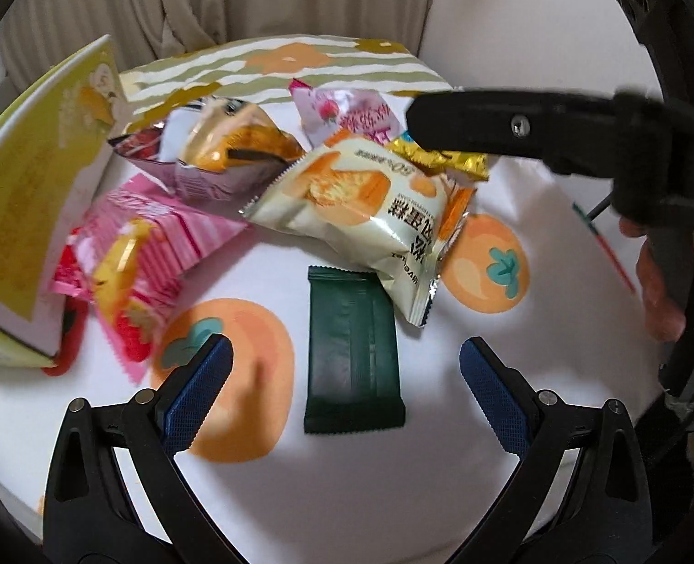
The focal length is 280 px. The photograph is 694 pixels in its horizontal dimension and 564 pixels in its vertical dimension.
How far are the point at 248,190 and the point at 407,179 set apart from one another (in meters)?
0.11

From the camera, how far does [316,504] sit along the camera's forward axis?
111 mm

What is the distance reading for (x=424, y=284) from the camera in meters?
0.14

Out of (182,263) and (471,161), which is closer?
(182,263)

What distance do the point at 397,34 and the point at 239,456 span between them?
4.660 ft

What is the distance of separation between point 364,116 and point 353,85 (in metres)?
0.56

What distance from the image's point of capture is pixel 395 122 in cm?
20.7

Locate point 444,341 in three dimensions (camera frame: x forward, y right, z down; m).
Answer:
(0.160, 0.059, 0.036)

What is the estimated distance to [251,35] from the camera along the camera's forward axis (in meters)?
0.78

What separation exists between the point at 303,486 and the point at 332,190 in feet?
0.52

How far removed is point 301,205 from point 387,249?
0.05 m

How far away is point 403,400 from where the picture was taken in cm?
14.3

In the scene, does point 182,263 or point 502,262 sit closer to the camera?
point 182,263

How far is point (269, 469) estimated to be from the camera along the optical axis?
118 millimetres

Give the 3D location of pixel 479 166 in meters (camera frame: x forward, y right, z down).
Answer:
(0.167, 0.092, -0.078)

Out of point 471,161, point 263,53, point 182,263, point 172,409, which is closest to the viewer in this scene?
point 172,409

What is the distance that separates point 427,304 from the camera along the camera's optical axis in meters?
0.14

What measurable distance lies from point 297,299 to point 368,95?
0.17m

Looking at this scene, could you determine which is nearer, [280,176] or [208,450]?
[208,450]

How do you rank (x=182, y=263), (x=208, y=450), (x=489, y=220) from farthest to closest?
(x=489, y=220) > (x=182, y=263) > (x=208, y=450)

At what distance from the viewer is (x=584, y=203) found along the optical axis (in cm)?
47.7

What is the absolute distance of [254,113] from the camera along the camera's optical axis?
0.15m

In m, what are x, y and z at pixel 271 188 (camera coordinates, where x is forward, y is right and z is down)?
(0.162, -0.047, -0.057)
